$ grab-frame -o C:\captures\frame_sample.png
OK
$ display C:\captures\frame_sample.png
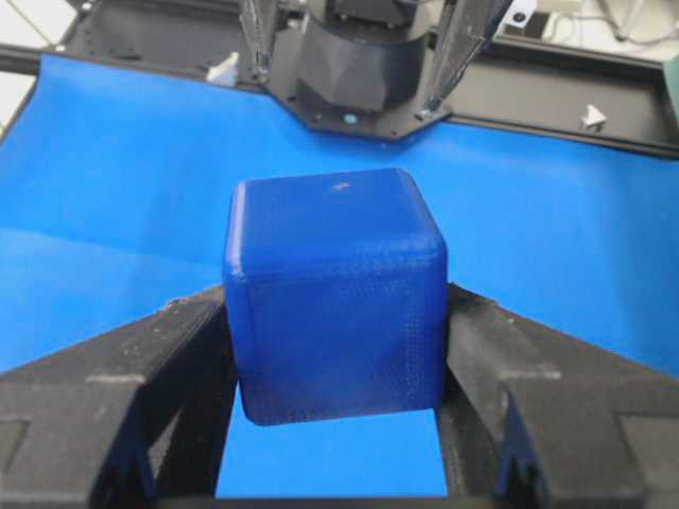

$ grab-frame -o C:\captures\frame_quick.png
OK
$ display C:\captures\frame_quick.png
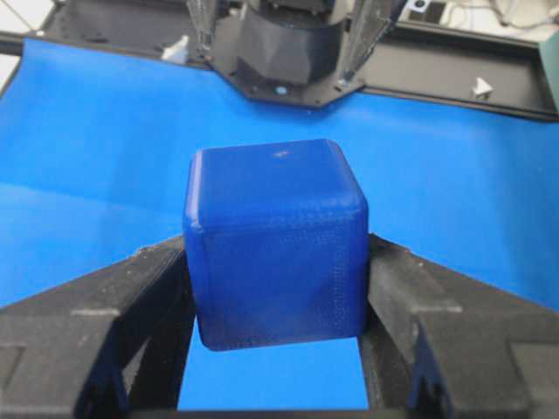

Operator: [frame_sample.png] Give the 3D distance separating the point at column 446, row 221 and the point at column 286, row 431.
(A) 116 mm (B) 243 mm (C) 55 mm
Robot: B
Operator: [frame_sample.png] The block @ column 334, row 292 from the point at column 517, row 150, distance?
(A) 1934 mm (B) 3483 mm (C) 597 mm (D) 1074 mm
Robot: C
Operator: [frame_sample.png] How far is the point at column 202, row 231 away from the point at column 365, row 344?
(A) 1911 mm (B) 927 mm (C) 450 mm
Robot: C
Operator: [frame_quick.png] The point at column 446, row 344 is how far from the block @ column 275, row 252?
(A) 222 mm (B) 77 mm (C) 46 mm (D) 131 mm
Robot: C
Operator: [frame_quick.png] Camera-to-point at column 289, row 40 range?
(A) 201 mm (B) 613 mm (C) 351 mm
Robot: B
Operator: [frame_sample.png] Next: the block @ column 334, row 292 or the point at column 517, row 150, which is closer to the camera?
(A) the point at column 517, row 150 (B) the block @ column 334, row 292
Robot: B
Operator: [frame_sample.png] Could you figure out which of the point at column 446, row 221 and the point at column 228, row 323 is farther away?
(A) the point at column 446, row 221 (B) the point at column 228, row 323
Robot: A
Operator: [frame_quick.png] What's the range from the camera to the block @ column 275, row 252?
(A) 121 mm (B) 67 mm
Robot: A
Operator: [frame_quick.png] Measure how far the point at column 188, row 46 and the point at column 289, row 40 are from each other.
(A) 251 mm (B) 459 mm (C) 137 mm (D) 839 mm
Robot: C
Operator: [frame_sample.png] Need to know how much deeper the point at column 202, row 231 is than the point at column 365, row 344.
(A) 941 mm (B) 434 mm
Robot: B
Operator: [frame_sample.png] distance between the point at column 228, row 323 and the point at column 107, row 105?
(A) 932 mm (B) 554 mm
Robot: B
